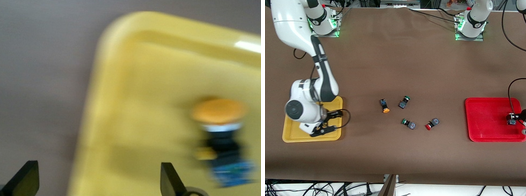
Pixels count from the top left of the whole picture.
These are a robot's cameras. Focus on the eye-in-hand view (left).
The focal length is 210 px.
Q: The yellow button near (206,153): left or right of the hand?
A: right
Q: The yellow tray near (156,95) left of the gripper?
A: No.
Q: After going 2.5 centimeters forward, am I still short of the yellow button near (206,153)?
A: Yes.
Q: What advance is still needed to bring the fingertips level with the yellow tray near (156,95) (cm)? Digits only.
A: 5.1
